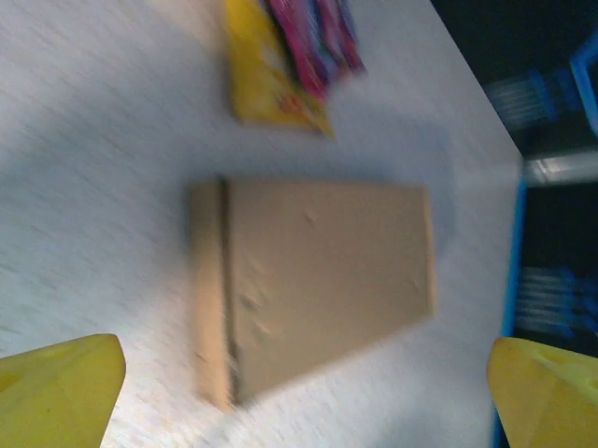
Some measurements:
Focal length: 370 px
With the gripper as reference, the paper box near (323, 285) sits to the right.
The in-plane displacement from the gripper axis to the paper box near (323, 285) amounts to 0.016 metres right and 0.111 metres down.
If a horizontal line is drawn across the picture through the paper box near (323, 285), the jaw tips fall below it.
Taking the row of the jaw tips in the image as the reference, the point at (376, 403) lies below it.
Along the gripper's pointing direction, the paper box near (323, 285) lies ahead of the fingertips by 0.180 metres.
